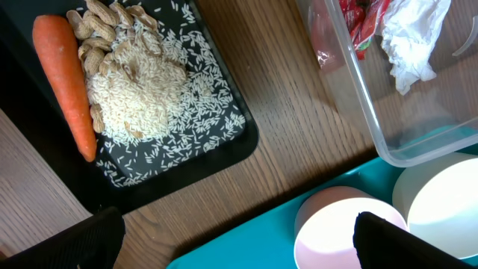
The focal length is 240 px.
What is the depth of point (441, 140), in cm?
17.9
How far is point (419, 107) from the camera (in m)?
0.26
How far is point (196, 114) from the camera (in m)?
0.25
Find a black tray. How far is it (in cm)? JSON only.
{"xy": [28, 104], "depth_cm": 22.4}
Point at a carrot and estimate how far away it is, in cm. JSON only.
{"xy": [55, 44], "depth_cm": 19.8}
